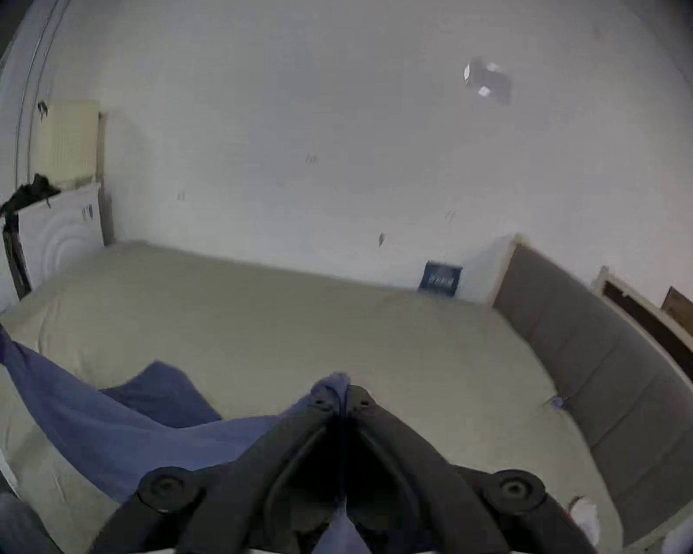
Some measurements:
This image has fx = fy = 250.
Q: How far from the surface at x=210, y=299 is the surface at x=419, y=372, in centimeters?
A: That's roughly 75.6 centimeters.
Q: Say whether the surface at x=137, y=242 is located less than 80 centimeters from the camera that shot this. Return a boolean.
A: false
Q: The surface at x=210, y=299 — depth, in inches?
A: Maybe 32.8 inches.
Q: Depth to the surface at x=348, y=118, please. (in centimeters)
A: The camera is 86.2 centimeters from the surface at x=348, y=118.
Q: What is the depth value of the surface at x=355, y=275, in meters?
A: About 1.112 meters.
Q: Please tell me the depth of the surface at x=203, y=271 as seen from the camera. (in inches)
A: Roughly 40.8 inches from the viewpoint.
